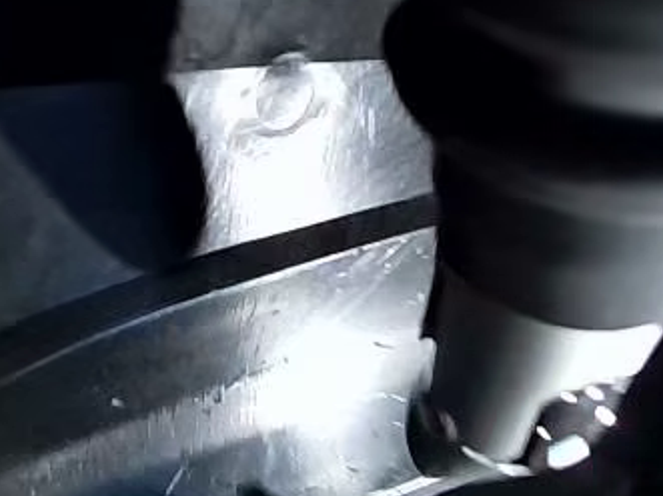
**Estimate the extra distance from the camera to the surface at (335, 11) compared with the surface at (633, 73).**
Roughly 2.8 cm.

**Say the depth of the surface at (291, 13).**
Roughly 7.6 cm.

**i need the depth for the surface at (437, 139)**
Roughly 6.4 cm.

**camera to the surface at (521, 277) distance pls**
Roughly 7.5 cm.

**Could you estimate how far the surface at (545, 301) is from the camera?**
Roughly 7.8 cm.

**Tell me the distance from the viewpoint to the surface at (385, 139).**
Roughly 9.8 cm.

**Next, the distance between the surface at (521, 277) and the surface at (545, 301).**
Roughly 0.6 cm.

